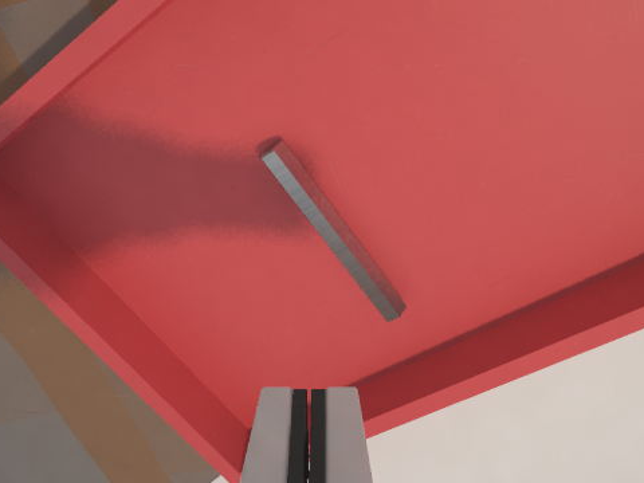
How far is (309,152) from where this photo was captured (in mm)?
189

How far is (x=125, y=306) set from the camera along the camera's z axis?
0.228m

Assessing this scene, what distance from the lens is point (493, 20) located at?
0.163m

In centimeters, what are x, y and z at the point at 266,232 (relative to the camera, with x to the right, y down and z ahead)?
(-1.7, -0.3, 20.5)

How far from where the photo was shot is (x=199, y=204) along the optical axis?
0.669 ft

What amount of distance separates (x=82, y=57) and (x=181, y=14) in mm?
28

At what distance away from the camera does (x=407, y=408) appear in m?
0.207

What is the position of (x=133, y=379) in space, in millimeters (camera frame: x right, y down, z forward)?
(-61, 45, 220)

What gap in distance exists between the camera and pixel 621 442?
22.8 centimetres

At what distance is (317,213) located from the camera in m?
0.190

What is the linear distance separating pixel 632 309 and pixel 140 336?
152mm

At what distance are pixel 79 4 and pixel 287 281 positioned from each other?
0.099 m

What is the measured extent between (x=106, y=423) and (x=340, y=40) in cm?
18.0

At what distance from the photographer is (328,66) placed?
0.176 m
